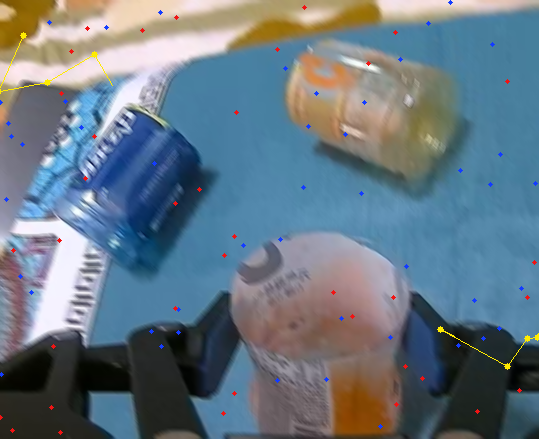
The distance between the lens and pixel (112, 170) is 27.5 cm.
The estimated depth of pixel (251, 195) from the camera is 29.9 cm.
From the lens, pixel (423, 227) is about 24.1 cm away.
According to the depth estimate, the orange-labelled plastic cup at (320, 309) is 12.5 cm from the camera.
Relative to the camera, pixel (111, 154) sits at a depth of 27.9 cm.
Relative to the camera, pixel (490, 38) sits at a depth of 28.5 cm.
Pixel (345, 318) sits 12.2 cm from the camera.
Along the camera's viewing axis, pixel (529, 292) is 20.1 cm out.
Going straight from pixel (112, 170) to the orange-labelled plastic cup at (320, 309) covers 19.2 cm.
